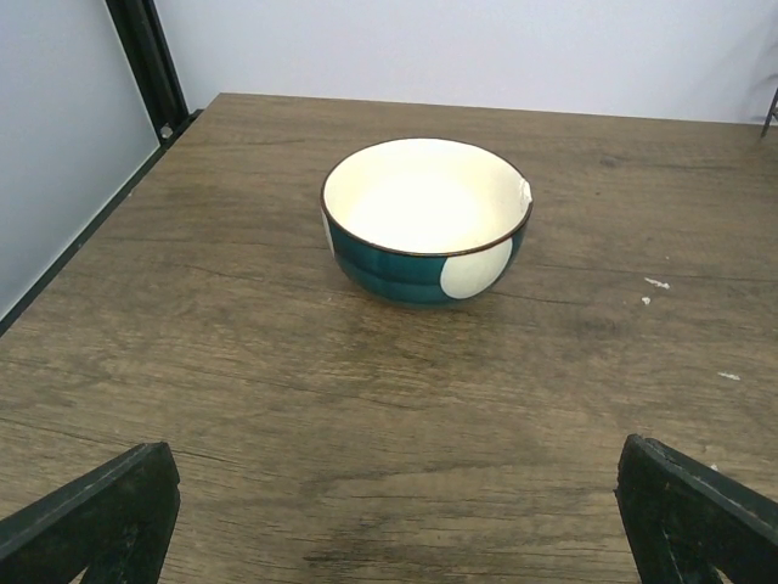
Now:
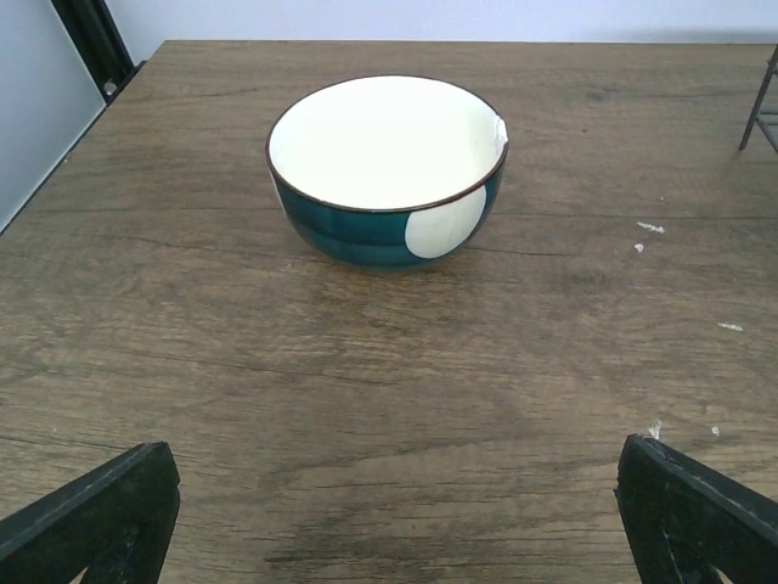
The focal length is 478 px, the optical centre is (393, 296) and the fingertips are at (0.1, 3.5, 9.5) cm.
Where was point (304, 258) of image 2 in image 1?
[342, 293]
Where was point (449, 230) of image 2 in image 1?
[478, 275]
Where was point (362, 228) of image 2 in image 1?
[404, 268]
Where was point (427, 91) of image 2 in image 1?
[460, 155]
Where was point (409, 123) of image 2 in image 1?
[443, 180]
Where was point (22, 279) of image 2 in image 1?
[90, 296]
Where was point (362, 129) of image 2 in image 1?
[402, 183]
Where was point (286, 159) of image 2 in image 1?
[338, 205]
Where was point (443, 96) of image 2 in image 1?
[474, 159]
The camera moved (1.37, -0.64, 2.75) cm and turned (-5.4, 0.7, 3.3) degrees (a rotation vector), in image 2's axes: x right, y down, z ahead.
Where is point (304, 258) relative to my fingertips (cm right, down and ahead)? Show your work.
Same point in image 1: (342, 293)
Lens distortion: small
Without the rotation = (342, 293) rotated by (5.4, -0.7, -3.3) degrees = (334, 251)
Shift in x = 334 - 304 = 30 px
Pixels from centre = 334 - 393 = -59 px
Depth = (focal length * move right - pixels from centre * move ahead) / shift = (478 * 1.37 - (-59) * 2.75) / 30 = (654.86 - (-162.25)) / 30 = 817.11 / 30 = 27.2 cm
Right of the camera = (x - centre x) * depth / focal length = (304 - 393) * 27.2 / 478 = -5.1 cm
Down from the camera = (y - centre y) * depth / focal length = (258 - 296) * 27.2 / 478 = -2.2 cm
From the fingertips = (right, down, depth) - fingertips = (-5.1, -2.2, 27.2) - (0.1, 3.5, 9.5) = (-5.2, -5.7, 17.7) cm
If I closed now, would that point be between the fingertips? no
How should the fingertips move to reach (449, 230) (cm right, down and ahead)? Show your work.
Same point in image 1: (478, 275)
Lens distortion: small
Without the rotation = (478, 275) rotated by (5.4, -0.7, -3.3) degrees = (470, 225)
Shift in x = 470 - 449 = 21 px
Pixels from centre = 470 - 393 = 77 px
Depth = (focal length * move right - pixels from centre * move ahead) / shift = (478 * 1.37 - 77 * 2.75) / 21 = (654.86 - 211.75) / 21 = 443.11 / 21 = 21.1 cm
Right of the camera = (x - centre x) * depth / focal length = (449 - 393) * 21.1 / 478 = 2.5 cm
Down from the camera = (y - centre y) * depth / focal length = (230 - 296) * 21.1 / 478 = -2.9 cm
From the fingertips = (right, down, depth) - fingertips = (2.5, -2.9, 21.1) - (0.1, 3.5, 9.5) = (2.4, -6.4, 11.6) cm
If I closed now, would that point be between the fingertips? no
